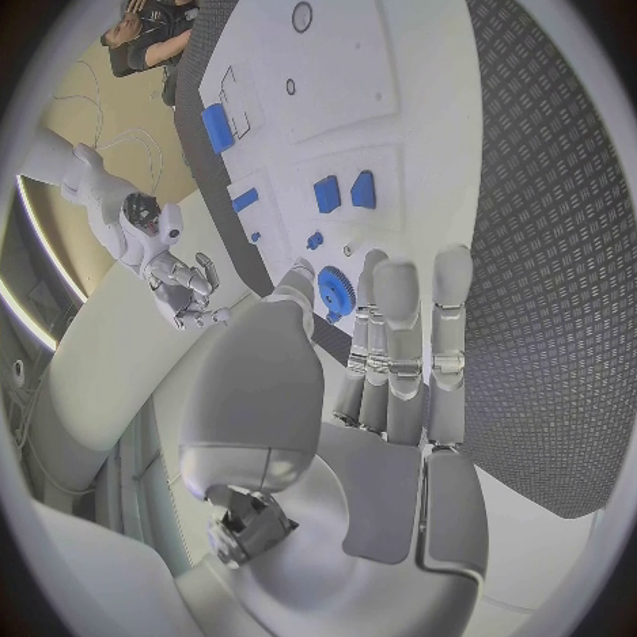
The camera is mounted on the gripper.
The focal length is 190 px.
Relative to the spot at pixel [463, 147], the spot at pixel [351, 144] is further back by 48 mm.
By my estimate, the spot at pixel [262, 148] is 188 mm from the camera.
Going straight from the spot at pixel [336, 223] to the spot at pixel [262, 148] covers 128 mm.
A straight line from the spot at pixel [261, 186] to the spot at pixel [351, 144] would be 152 mm long.
The camera is separated from the spot at pixel [261, 186] by 222 mm.
